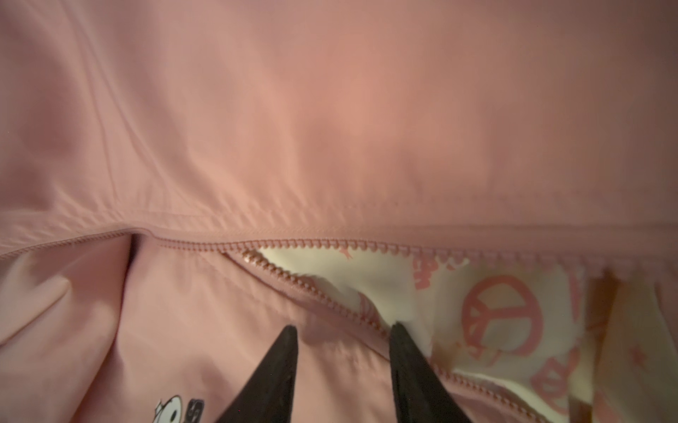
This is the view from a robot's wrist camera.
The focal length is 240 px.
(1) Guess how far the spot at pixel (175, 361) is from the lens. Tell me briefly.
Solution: The range from the camera to the spot at pixel (175, 361) is 13 cm.
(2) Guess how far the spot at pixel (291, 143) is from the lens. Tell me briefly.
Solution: The range from the camera to the spot at pixel (291, 143) is 7 cm.
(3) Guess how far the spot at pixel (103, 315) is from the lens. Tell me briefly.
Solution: The range from the camera to the spot at pixel (103, 315) is 14 cm.
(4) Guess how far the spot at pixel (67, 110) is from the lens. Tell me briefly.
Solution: The range from the camera to the spot at pixel (67, 110) is 10 cm.
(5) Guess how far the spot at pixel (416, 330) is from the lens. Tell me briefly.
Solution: The range from the camera to the spot at pixel (416, 330) is 10 cm.
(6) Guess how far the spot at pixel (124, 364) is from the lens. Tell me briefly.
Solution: The range from the camera to the spot at pixel (124, 364) is 14 cm.
